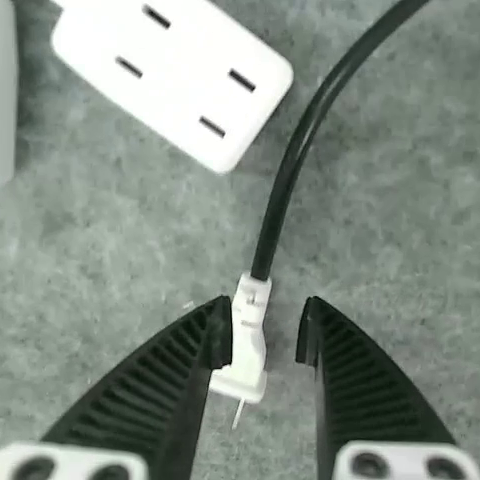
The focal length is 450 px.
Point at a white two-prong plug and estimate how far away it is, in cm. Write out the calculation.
Position in the image: (239, 380)
Endpoints: (234, 397), (267, 280)
Size in the image = √((267 - 234)² + (397 - 280)²) = 122 px
Actual size ≈ 3.7 cm
Distance from the camera = focal length × actual size / size in the image = 450 × 3.7 / 122 = 13.6 cm
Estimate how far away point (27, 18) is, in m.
0.113
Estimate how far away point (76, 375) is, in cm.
15.3
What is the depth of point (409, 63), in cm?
11.7
